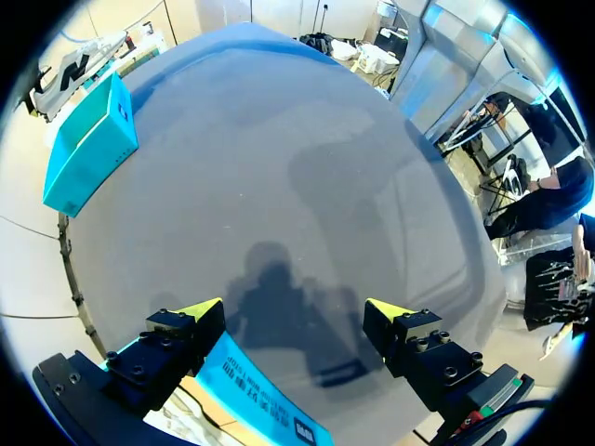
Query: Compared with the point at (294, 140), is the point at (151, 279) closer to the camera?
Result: Yes
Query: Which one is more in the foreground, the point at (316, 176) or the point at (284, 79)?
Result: point at (316, 176)
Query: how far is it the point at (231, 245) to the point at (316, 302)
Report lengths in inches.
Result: 6.5
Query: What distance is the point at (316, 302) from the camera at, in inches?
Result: 11.7
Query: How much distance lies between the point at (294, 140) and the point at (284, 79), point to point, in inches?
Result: 9.1
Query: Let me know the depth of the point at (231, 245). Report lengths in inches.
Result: 12.1
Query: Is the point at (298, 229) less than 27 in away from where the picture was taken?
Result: Yes
